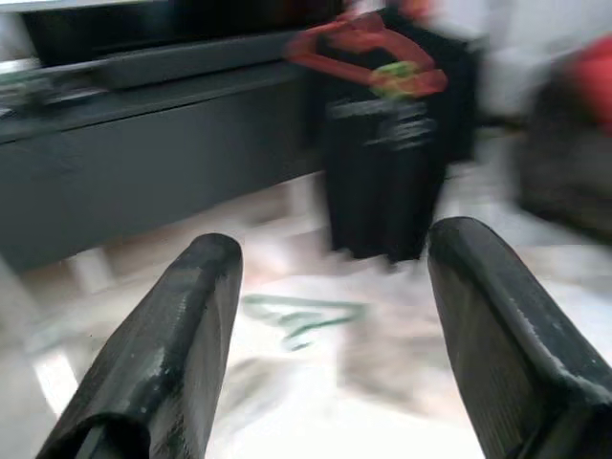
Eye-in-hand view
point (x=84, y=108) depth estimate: 883 mm
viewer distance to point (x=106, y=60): 966 mm
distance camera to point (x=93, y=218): 972 mm
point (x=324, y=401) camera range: 896 mm
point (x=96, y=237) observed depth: 1005 mm
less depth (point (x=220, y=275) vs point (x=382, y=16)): point (x=220, y=275)
